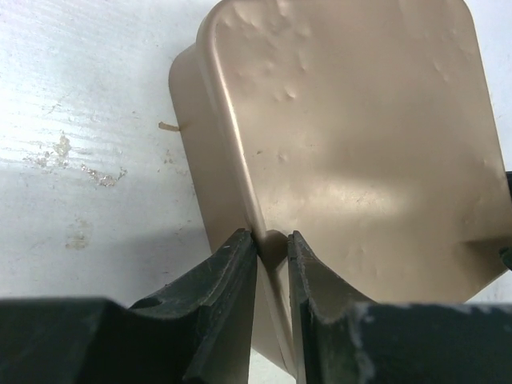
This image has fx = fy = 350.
For the fingers to line up with the bronze lid near (360, 119), the hand should shift 42 mm to the right.
The fingertips would draw even with the bronze lid near (360, 119) after a forward move of 53 mm.
